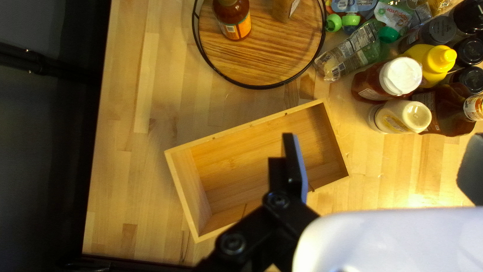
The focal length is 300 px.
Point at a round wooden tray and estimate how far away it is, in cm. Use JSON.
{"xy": [259, 62], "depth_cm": 55.1}
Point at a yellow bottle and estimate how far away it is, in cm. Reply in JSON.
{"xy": [436, 57], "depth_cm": 43.1}
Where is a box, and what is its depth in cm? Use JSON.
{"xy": [219, 163], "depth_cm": 56.2}
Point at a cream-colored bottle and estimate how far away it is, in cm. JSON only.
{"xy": [400, 117], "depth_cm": 44.0}
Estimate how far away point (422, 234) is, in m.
0.07
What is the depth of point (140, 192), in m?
0.58
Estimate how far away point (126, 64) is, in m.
0.58
